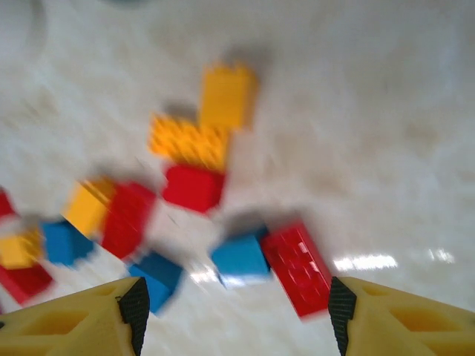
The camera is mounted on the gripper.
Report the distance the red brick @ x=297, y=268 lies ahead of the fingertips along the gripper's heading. 0.091 m
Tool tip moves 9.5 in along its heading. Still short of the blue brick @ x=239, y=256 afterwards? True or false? false
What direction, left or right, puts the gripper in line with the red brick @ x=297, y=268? right
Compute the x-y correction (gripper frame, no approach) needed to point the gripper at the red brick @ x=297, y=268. 0.042 m right, then 0.074 m down
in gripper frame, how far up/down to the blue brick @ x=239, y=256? 0.068 m down
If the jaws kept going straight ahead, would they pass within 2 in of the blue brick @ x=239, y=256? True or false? false
